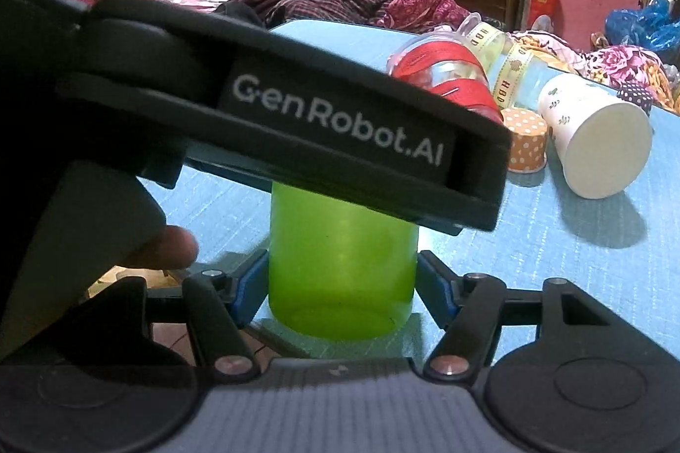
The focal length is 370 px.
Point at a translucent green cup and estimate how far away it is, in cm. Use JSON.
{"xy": [341, 262], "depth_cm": 11.1}
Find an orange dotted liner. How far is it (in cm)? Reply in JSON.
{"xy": [527, 126], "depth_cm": 22.3}
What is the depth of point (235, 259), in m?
0.19
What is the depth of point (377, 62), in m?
0.37
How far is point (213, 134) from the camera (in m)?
0.05
